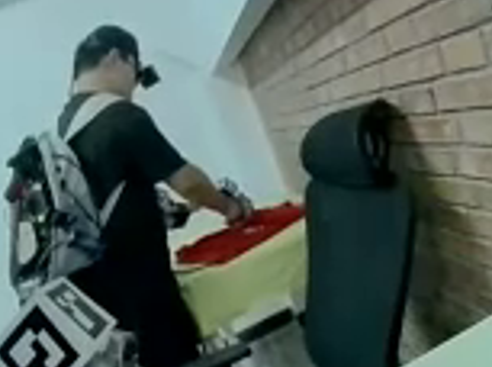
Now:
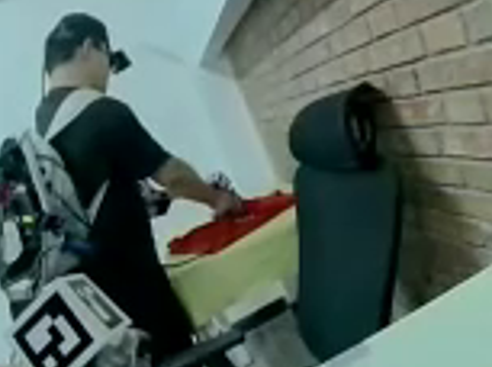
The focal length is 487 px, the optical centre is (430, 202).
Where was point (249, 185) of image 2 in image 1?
[259, 194]
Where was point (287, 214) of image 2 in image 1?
[298, 226]
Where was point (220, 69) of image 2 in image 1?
[233, 77]
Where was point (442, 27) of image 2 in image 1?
[461, 46]
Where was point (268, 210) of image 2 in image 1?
[278, 221]
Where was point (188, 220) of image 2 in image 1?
[199, 229]
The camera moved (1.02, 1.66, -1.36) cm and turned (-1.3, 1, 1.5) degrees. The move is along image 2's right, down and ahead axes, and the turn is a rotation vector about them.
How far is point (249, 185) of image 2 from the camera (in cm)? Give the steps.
In image 1: (259, 194)
Lens distortion: too large to triangulate
Depth by eye ≈ 238.3 cm
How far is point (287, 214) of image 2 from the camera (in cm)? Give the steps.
In image 1: (298, 226)
Lens distortion: small
With the camera's turn undone = (298, 226) rotated by (1.3, -1, -1.5) degrees = (289, 219)
Shift in y = 219 - 214 = 5 px, too small to triangulate
Depth by eye ≈ 156.9 cm
